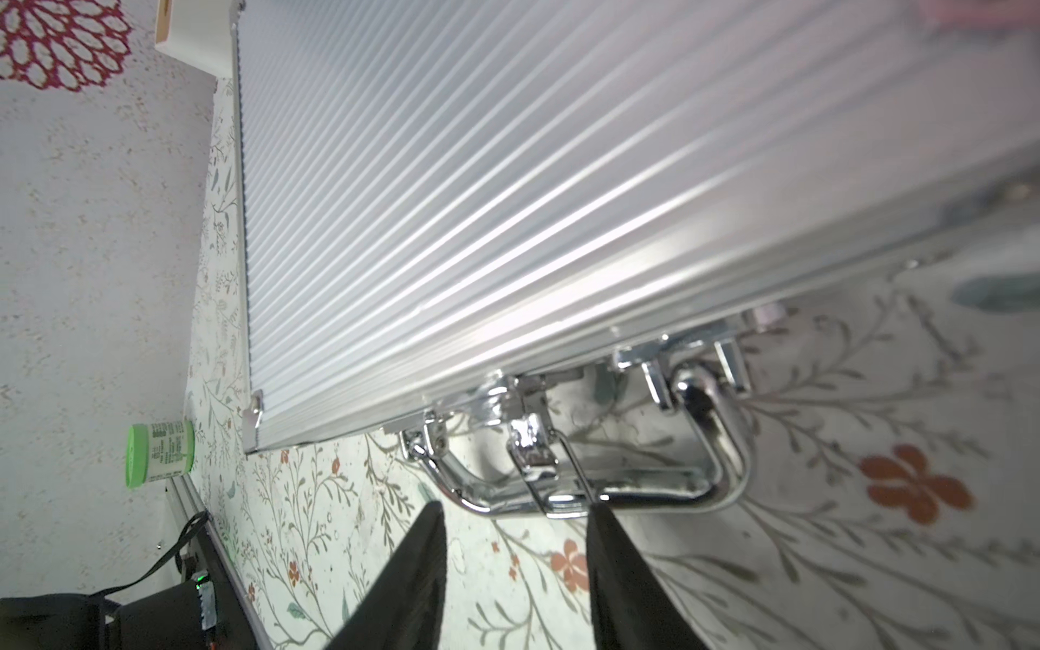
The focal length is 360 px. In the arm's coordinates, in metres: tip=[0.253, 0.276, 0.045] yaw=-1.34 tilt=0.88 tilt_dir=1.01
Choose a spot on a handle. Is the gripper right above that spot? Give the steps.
Handle: at (662, 486)
Going straight down, the gripper lands at: (568, 500)
Error right in the image ≈ 0.027 m
Error up in the image ≈ 0.008 m
Image right, in the arm's axes = (cos(yaw), sin(yaw)) = (cos(-1.34), sin(-1.34)) = (0.229, -0.973)
Image up, in the arm's axes = (-sin(yaw), cos(yaw)) = (0.973, 0.229)
Move = error right · image right + error up · image up = 0.027 · (0.229, -0.973) + 0.008 · (0.973, 0.229) = (0.014, -0.024) m
Target = tip + move = (0.253, 0.276) + (0.014, -0.024) = (0.267, 0.252) m
Length of the move = √(0.014² + (-0.024)²) = 0.028 m
Lined up (within 0.02 m)? 0.028 ≥ 0.02, so no
